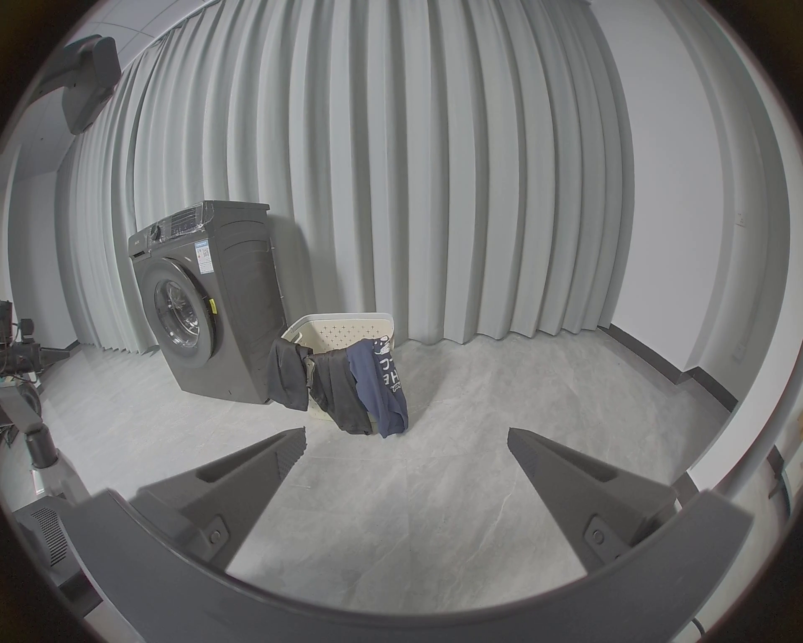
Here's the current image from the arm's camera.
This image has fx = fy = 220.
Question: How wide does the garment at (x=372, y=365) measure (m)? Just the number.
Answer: 0.132

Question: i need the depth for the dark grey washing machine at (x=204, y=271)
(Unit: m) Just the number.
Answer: 0.568

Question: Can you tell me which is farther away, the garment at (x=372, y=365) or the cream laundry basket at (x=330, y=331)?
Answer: cream laundry basket

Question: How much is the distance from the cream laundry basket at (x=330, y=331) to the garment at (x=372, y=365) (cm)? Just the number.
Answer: 36.2

